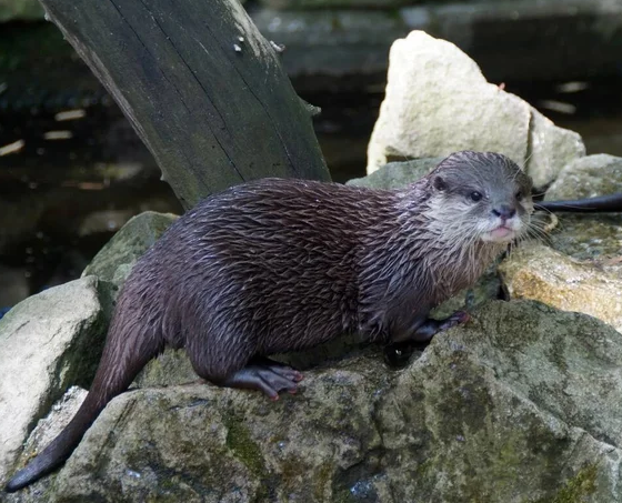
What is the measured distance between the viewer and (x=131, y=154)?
5211 millimetres

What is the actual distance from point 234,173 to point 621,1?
428 centimetres

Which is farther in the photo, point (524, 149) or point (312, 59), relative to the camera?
point (312, 59)

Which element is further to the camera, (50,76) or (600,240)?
(50,76)

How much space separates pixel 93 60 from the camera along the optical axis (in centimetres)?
260

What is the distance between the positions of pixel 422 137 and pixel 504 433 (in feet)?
6.42

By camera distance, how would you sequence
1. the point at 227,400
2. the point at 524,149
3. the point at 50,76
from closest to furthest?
the point at 227,400 → the point at 524,149 → the point at 50,76

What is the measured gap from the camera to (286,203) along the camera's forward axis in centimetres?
215

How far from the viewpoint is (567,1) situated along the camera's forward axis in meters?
6.02

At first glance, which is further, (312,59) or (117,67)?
(312,59)

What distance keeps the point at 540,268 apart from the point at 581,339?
0.56 m

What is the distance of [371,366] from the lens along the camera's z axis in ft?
6.73

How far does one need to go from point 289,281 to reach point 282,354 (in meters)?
0.35

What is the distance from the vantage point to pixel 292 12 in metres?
5.94

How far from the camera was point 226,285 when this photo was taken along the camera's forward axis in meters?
2.02

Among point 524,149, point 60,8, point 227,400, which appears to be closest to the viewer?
point 227,400

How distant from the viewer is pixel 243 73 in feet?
8.78

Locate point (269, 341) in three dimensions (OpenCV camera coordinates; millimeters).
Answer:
(-94, 204, 2111)

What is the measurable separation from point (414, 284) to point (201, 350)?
524mm

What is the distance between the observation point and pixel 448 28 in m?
5.88

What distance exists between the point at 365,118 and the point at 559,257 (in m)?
2.97

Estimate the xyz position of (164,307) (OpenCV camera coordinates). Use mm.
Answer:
(-323, 123, 2059)

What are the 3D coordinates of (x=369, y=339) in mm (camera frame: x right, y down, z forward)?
(138, 208, 2205)
